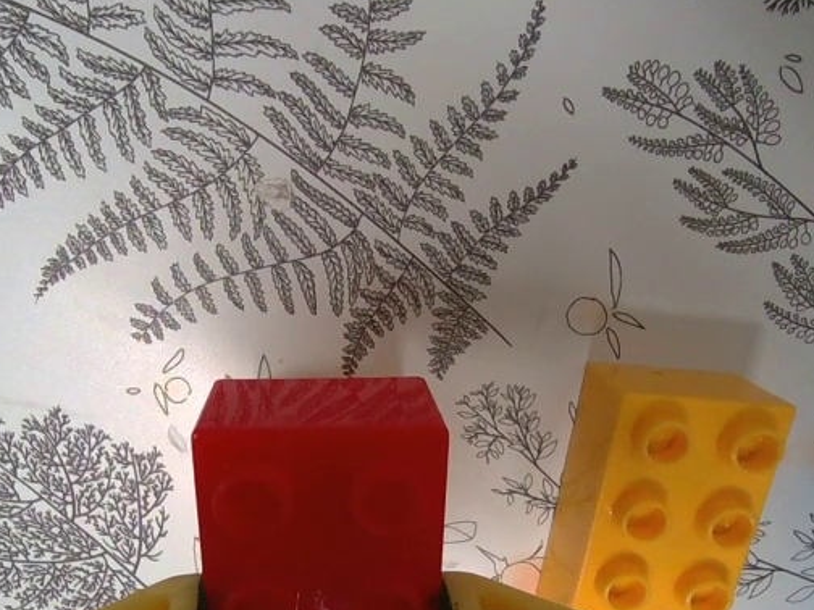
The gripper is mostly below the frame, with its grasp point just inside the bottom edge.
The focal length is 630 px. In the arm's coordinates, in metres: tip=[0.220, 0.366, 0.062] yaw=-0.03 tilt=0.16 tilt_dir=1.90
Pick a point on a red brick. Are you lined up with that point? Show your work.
Red brick: pixel (318, 483)
Going straight down, the gripper lands at: (322, 609)
Error right in the image: about -0.001 m
Error up in the image: about 0.023 m
Image right, in the arm's axes = (cos(yaw), sin(yaw)) = (cos(-0.03), sin(-0.03)) = (1.000, -0.030)
Image up, in the arm's axes = (-sin(yaw), cos(yaw)) = (0.030, 1.000)
Move = error right * image right + error up * image up = -0.001 * (1.000, -0.030) + 0.023 * (0.030, 1.000) = (0.000, 0.023) m
Target = tip + move = (0.220, 0.366) + (0.000, 0.023) = (0.220, 0.389) m
Length of the move = sqrt(0.000^2 + 0.023^2) = 0.023 m
Lined up (within 0.02 m)? 0.023 >= 0.02, so no
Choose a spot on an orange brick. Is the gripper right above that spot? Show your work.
Orange brick: pixel (666, 499)
Going straight down, the gripper lands at: (322, 609)
Error right in the image: about 0.063 m
Error up in the image: about 0.002 m
Image right, in the arm's axes = (cos(yaw), sin(yaw)) = (cos(-0.03), sin(-0.03)) = (1.000, -0.030)
Image up, in the arm's axes = (-sin(yaw), cos(yaw)) = (0.030, 1.000)
Move = error right * image right + error up * image up = 0.063 * (1.000, -0.030) + 0.002 * (0.030, 1.000) = (0.063, 0.000) m
Target = tip + move = (0.220, 0.366) + (0.063, 0.000) = (0.283, 0.366) m
Length of the move = sqrt(0.063^2 + 0.000^2) = 0.063 m
Lined up (within 0.02 m)? 0.063 >= 0.02, so no
